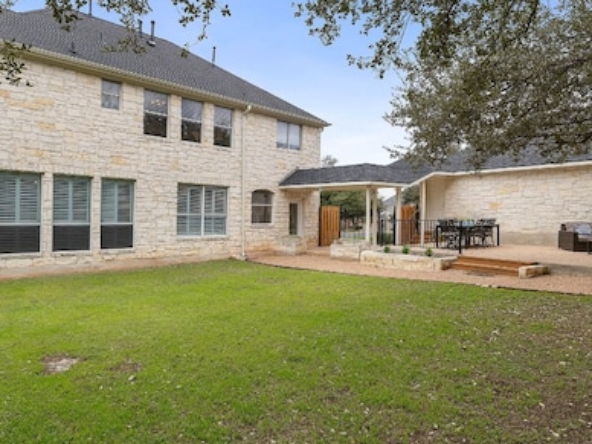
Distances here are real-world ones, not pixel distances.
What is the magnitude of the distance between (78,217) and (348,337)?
929 centimetres

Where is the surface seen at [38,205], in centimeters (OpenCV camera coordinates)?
(-692, -45, 1102)

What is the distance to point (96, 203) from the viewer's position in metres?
12.0

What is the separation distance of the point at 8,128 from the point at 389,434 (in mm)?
11430

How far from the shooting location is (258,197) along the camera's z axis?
16.7 metres

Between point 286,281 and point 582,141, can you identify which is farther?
point 286,281

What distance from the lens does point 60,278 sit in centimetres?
1080

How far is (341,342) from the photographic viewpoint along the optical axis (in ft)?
18.4

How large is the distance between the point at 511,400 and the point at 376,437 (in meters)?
1.50

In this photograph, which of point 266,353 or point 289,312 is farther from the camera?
point 289,312

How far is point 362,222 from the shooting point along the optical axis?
27.7m

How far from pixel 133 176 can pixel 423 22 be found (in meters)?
10.1

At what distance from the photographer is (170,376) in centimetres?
444

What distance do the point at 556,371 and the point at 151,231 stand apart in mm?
11500

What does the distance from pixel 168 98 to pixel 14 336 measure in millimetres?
9806

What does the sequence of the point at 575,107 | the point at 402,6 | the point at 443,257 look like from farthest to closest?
the point at 443,257
the point at 575,107
the point at 402,6

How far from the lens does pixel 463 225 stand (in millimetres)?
14178

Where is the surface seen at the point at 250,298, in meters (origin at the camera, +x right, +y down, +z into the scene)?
(-0.93, 1.54, 8.46)

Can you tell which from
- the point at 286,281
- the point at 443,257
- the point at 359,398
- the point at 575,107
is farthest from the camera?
the point at 443,257

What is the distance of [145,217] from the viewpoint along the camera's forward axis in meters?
13.1

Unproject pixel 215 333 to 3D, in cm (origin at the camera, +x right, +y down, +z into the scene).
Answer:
(-116, 159, 597)

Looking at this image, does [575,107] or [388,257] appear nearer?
[575,107]

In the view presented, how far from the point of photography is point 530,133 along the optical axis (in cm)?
706
